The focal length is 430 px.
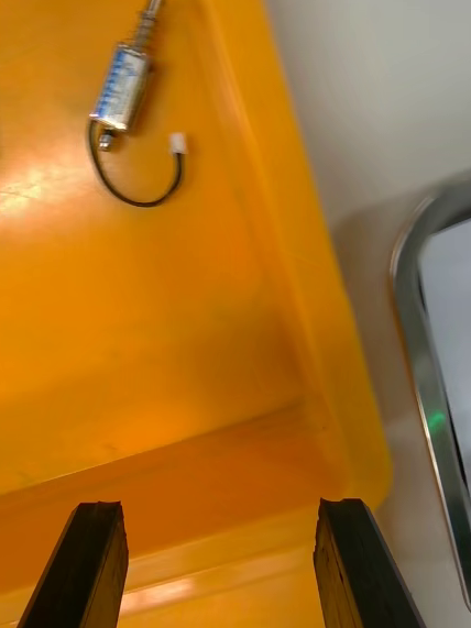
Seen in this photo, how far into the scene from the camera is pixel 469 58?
0.183 meters

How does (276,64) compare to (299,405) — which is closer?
(276,64)

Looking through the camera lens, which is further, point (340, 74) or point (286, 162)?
point (340, 74)

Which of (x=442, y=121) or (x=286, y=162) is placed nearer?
(x=286, y=162)

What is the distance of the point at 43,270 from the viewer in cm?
20.0

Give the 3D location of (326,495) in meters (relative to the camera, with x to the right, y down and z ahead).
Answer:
(0.036, 0.072, 0.172)

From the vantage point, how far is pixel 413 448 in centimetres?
24.1

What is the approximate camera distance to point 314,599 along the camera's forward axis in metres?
0.273

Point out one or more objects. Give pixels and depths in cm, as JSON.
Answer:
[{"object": "smooth bin floor", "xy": [135, 332], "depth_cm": 21.2}]

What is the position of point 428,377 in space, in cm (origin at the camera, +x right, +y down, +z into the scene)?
(8.5, 2.8, 19.3)

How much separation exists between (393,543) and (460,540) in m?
0.048

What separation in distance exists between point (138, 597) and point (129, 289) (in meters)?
0.134

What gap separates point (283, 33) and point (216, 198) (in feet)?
0.236

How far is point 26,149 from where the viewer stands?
0.600 ft

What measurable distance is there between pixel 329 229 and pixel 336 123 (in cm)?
4.6

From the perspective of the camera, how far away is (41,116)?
0.588 ft

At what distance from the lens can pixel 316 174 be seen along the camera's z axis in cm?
19.4

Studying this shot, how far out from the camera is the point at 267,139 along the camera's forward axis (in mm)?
125
